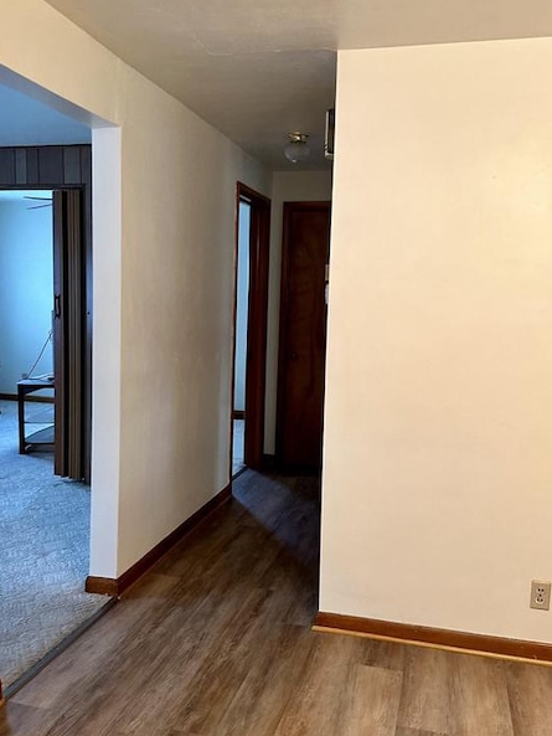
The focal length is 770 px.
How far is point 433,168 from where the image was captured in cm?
294

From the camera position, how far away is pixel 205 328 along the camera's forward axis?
4.44 meters

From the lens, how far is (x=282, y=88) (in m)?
3.43

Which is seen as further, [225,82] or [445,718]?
[225,82]

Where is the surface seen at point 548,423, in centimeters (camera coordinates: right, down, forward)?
(102, 21, 292)

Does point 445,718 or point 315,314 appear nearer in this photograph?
point 445,718

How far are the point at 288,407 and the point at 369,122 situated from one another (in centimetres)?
319

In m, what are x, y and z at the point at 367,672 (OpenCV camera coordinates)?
(0.34, 1.13, 2.83)

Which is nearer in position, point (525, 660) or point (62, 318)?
point (525, 660)

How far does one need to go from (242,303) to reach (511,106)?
4.42m

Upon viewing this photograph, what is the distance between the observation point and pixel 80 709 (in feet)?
8.07

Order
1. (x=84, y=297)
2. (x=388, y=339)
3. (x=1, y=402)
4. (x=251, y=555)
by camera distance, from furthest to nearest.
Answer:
(x=1, y=402), (x=84, y=297), (x=251, y=555), (x=388, y=339)

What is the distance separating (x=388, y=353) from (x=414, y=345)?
4.1 inches

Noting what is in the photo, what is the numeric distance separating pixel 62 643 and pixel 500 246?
2246mm

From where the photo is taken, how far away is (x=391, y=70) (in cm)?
294

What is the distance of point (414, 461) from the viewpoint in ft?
9.98

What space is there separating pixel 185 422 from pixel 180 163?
1.36 m

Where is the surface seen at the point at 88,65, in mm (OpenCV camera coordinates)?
(-693, -1117, 2830)

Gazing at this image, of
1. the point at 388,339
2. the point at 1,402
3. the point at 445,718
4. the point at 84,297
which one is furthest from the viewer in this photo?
the point at 1,402

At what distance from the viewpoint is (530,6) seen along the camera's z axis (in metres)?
2.50

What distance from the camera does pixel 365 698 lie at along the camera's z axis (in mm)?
2646

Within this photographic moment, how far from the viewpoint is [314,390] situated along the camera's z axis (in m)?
5.85

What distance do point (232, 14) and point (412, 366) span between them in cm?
142
